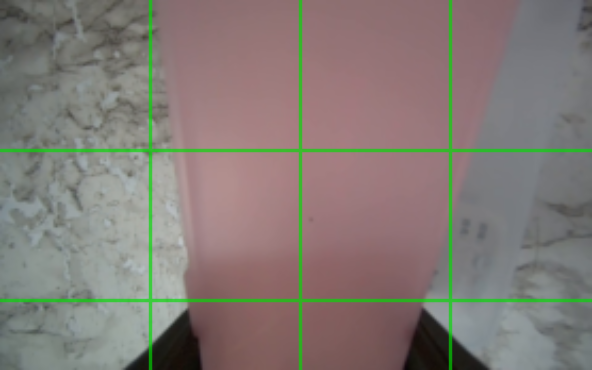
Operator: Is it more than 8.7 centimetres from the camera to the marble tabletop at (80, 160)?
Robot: Yep.
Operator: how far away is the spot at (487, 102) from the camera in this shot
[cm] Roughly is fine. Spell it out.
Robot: Twelve centimetres.
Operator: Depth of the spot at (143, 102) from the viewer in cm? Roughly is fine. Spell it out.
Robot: Fourteen centimetres.
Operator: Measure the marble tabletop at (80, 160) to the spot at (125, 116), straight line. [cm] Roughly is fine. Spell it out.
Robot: Five centimetres.
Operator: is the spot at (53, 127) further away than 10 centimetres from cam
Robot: Yep.
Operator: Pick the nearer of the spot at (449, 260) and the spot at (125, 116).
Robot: The spot at (449, 260).
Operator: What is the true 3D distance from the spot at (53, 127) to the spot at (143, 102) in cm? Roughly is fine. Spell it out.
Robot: Seven centimetres.
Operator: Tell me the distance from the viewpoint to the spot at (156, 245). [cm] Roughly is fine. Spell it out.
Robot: Fifteen centimetres.
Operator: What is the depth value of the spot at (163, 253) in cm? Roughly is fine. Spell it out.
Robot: Fifteen centimetres.
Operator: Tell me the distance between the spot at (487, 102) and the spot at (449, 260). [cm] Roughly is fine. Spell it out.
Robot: Nine centimetres.
